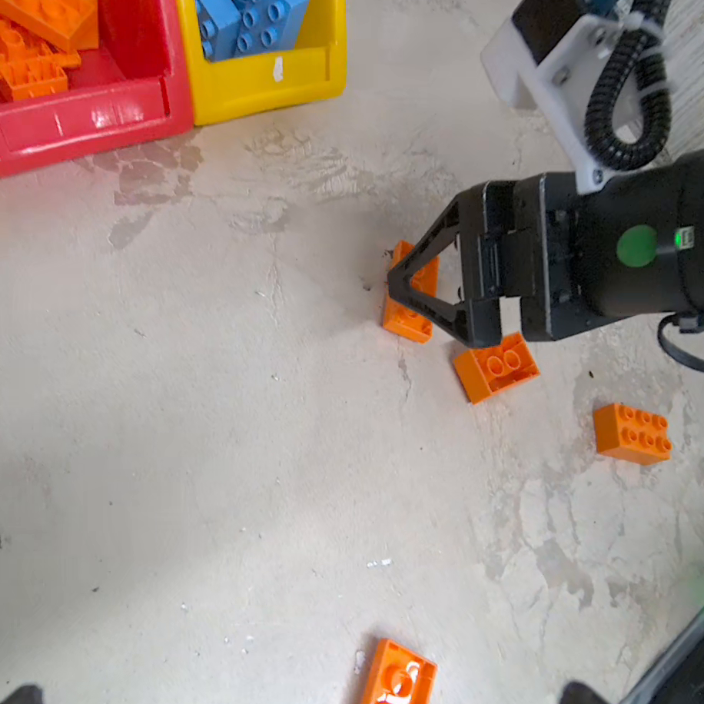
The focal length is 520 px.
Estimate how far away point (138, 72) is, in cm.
31.2
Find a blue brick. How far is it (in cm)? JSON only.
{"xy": [270, 1], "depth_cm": 31.6}
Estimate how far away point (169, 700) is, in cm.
23.8
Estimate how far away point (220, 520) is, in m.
0.27
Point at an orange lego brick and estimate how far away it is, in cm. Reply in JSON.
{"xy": [403, 674], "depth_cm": 26.8}
